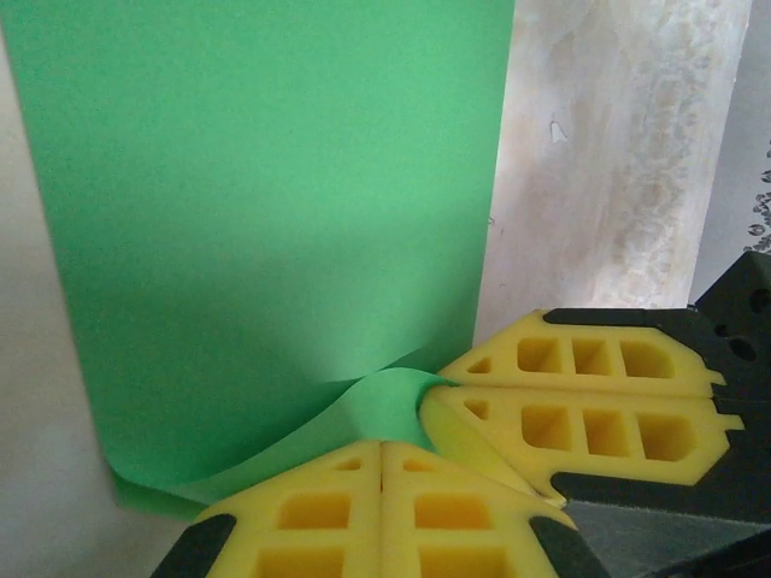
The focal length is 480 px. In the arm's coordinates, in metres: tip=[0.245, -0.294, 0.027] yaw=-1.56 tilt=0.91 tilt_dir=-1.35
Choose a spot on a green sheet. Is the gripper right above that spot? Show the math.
Green sheet: pixel (266, 171)
Spot straight below the gripper: (344, 447)
Error right in the picture ≈ -0.014 m
Error up in the picture ≈ 0.056 m
Picture right, in the arm's axes = (cos(yaw), sin(yaw)) = (cos(-1.56), sin(-1.56)) = (0.011, -1.000)
Picture up, in the arm's axes = (-sin(yaw), cos(yaw)) = (1.000, 0.011)
Move = error right × picture right + error up × picture up = -0.014 × (0.011, -1.000) + 0.056 × (1.000, 0.011) = (0.056, 0.015) m
Goal = tip + move = (0.245, -0.294) + (0.056, 0.015) = (0.301, -0.279) m
Distance to move = √(0.056² + 0.015²) = 0.058 m
Lined up (within 0.02 m)? 0.058 ≥ 0.02, so no
